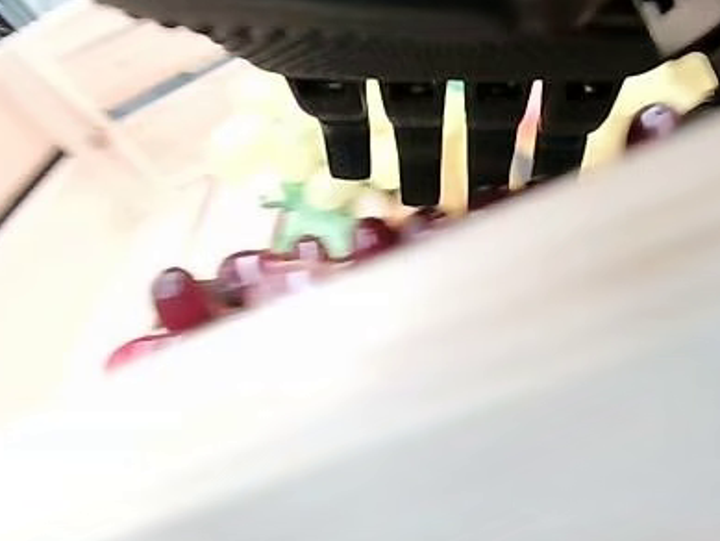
[INFO] depth reading for the spot at (707,517): 57 millimetres.
[INFO] the spot at (145,139)-the spot at (206,297) closer to camera: The spot at (206,297).
[INFO] sensor-to-spot at (395,356) distance: 52 millimetres.
[INFO] the spot at (150,156) depth from viewpoint: 423 millimetres.
[INFO] the spot at (204,112) to the spot at (145,139) dist: 47 millimetres.
